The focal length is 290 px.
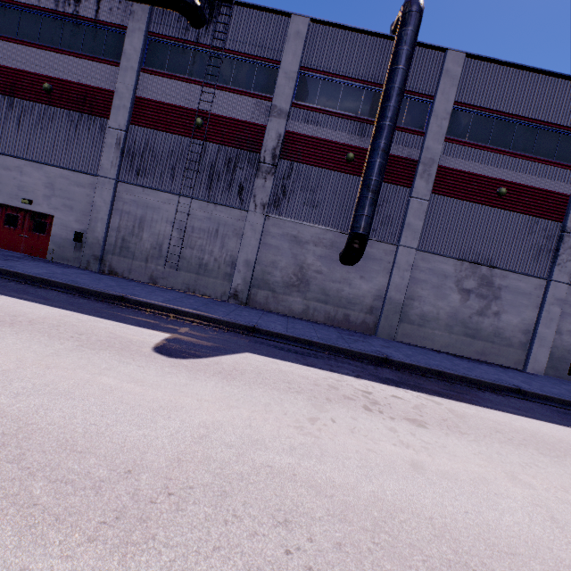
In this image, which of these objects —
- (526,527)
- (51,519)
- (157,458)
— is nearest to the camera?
(51,519)

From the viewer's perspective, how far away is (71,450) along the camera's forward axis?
3230 mm

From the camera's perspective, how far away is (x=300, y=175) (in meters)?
14.9

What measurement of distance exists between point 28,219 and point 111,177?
5.21m

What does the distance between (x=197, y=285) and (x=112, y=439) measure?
12103 millimetres

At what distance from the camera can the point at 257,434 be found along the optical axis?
4.34m

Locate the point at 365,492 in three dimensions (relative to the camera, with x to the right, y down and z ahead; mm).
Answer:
(1020, 2638, 3646)

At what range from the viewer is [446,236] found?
48.9ft

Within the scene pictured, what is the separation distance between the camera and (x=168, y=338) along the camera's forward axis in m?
7.83

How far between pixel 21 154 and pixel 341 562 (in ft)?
69.8

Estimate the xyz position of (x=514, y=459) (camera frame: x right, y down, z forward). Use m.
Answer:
(4.39, 3.33, 5.48)

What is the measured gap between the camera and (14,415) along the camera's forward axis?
3568 mm

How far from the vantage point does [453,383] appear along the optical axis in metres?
10.1

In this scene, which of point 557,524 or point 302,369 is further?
point 302,369

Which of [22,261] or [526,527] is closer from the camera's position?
[526,527]

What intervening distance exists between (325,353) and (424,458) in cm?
544

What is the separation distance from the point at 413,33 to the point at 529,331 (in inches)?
613

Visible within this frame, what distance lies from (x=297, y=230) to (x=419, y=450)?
11680 mm

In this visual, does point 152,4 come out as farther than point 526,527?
Yes

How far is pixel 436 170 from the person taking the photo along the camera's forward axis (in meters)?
14.6

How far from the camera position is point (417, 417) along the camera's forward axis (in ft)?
21.0

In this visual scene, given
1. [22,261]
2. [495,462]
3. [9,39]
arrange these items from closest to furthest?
[495,462], [22,261], [9,39]

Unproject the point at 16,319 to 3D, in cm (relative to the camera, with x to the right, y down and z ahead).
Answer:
(-628, 80, 667)
